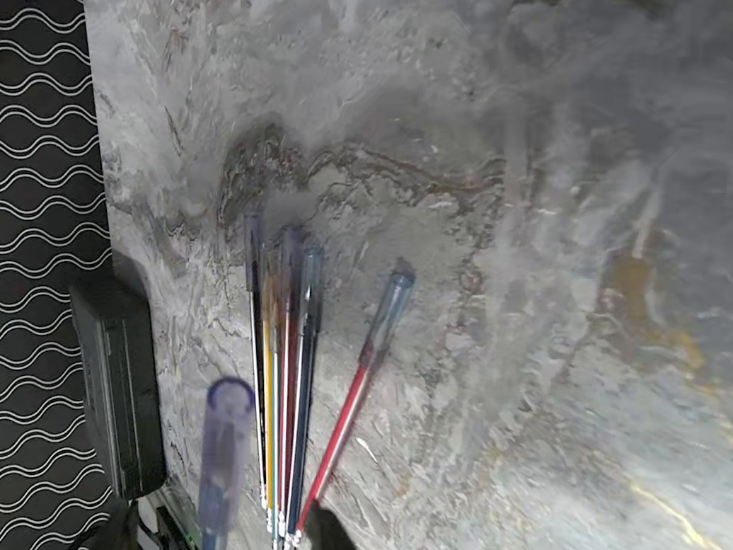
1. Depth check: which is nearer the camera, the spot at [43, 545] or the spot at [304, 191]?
The spot at [304, 191] is the nearer one.
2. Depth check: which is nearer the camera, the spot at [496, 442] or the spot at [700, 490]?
The spot at [700, 490] is the nearer one.
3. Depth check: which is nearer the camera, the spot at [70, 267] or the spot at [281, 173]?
The spot at [281, 173] is the nearer one.
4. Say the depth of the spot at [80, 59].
Roughly 23.8 in.
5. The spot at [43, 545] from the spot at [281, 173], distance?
I get 29.3 in.
